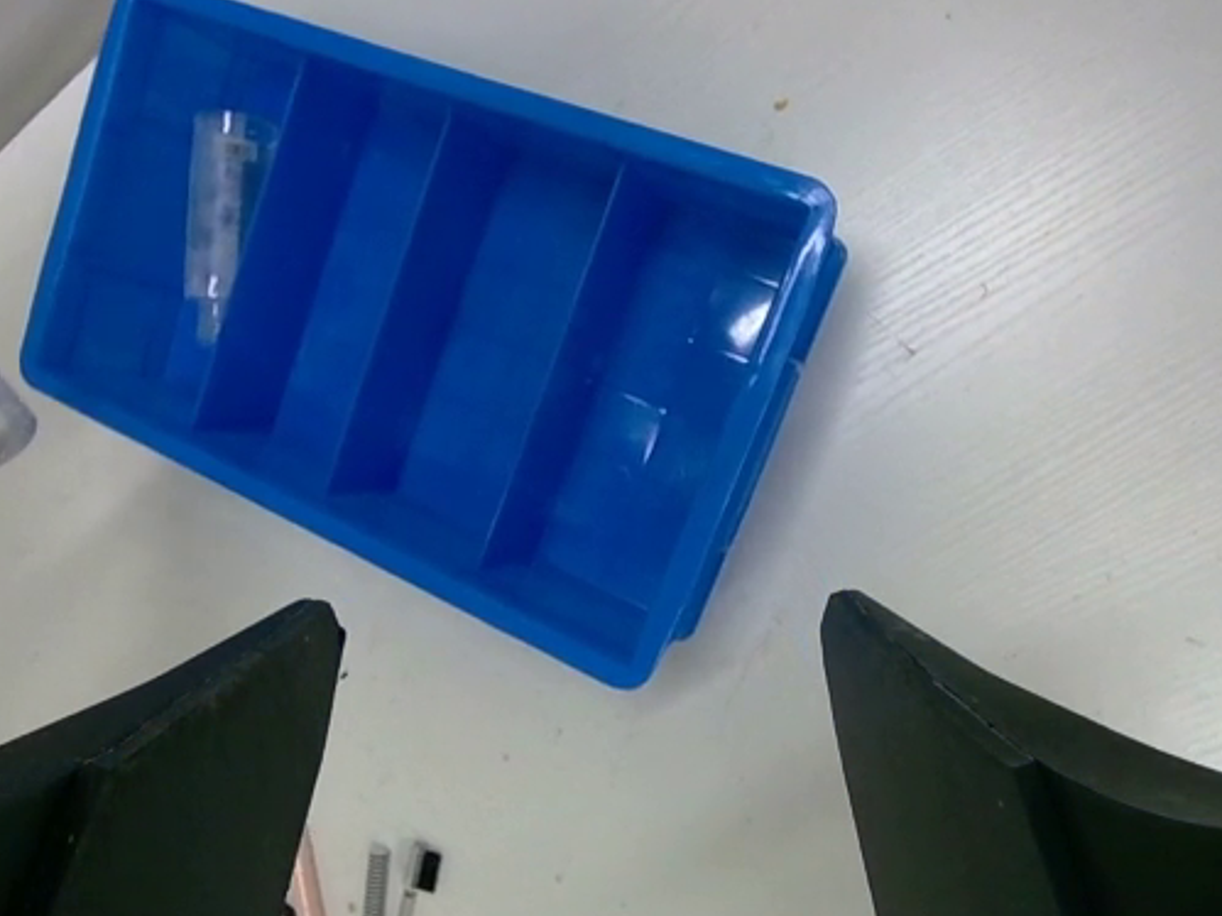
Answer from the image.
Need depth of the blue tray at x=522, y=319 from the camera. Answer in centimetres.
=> Estimated at 45.8 cm.
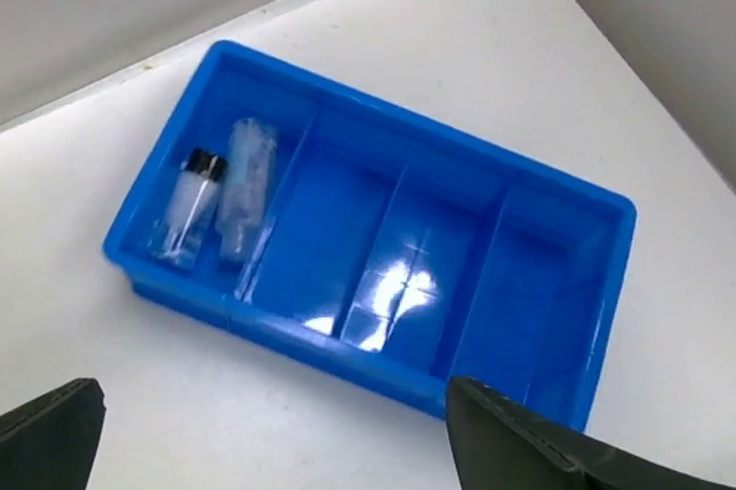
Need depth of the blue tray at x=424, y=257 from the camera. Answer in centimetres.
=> Estimated at 48.5 cm.
